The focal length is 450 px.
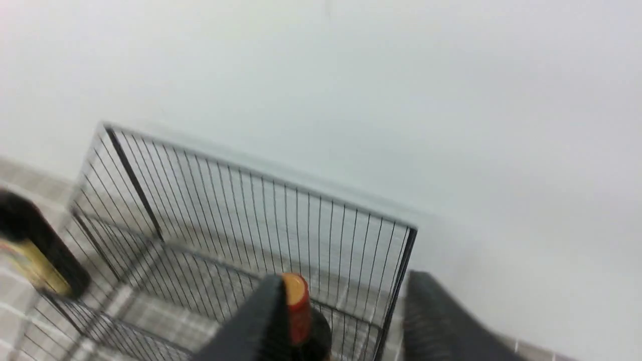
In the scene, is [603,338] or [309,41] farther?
[603,338]

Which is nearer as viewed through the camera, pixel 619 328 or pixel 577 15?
pixel 577 15

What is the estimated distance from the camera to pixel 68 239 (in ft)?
2.235

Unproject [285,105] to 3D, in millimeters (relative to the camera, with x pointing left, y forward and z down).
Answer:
(42, 423, -78)

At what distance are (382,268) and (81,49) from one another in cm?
42.6

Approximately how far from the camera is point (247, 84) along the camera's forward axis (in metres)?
0.421

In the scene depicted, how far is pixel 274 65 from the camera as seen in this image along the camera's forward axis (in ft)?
1.277

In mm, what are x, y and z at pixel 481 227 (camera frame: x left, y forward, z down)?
(-151, 458, 39)

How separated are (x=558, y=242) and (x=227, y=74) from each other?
1.139 feet

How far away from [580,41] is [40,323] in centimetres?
68.3

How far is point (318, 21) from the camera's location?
0.337 meters

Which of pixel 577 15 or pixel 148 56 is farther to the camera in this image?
pixel 148 56

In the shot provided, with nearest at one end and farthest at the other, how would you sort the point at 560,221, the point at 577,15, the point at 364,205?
the point at 577,15
the point at 560,221
the point at 364,205

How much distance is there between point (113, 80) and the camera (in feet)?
1.630

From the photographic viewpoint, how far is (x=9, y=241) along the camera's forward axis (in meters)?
0.506

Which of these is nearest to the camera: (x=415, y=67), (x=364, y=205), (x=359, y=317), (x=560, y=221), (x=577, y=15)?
(x=577, y=15)

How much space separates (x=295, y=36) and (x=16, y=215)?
37.0 cm

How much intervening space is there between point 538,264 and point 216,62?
0.375m

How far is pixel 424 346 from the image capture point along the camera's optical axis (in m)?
0.096

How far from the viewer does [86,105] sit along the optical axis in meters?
0.557

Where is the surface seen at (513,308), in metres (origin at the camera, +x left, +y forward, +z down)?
(-0.222, 0.554, 0.146)

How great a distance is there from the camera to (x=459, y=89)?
33.9 centimetres

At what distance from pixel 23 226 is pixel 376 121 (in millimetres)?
405
